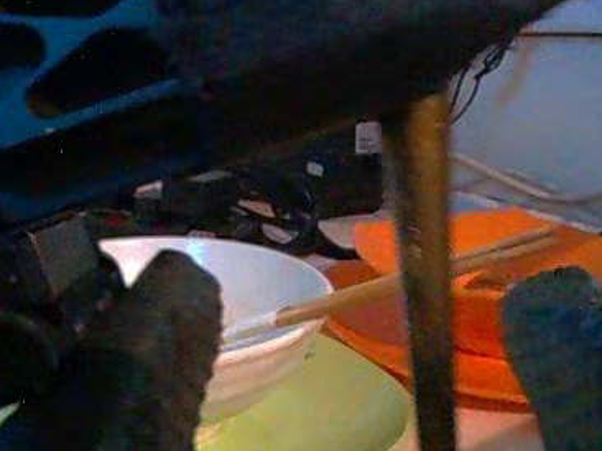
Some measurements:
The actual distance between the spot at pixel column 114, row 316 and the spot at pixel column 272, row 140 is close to 1.3 inches.
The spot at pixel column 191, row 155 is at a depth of 2.6 inches.
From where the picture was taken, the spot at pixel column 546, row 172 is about 23.2 inches away.
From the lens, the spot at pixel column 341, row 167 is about 27.9 inches away.
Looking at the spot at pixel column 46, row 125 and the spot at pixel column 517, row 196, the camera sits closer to the spot at pixel column 46, row 125.
